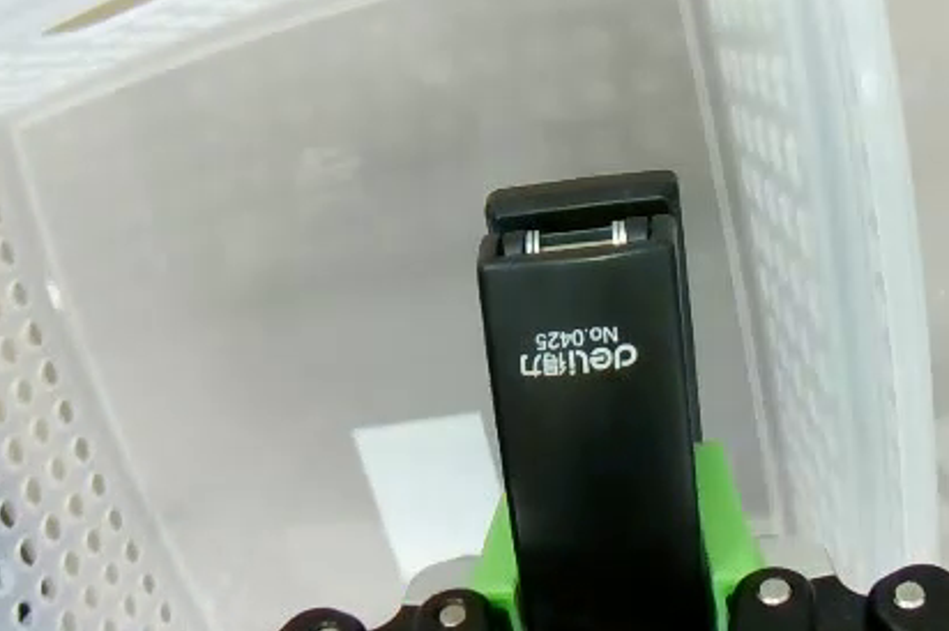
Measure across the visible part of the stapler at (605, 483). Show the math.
Physical size ≈ 2.7 cm
Edges: (507, 492), (695, 475)
Size in pixels = sqrt((695 - 507)^2 + (492 - 475)^2) = 189 px
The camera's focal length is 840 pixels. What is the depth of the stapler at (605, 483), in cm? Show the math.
Depth = focal length * physical size / size in pixels = 840 * 2.7 / 189 = 12.0 cm
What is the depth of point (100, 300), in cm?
20.6
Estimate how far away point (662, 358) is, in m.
0.11
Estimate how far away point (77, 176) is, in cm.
19.7
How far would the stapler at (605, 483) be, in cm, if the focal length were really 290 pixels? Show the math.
Depth = focal length * physical size / size in pixels = 290 * 2.7 / 189 = 4.1 cm
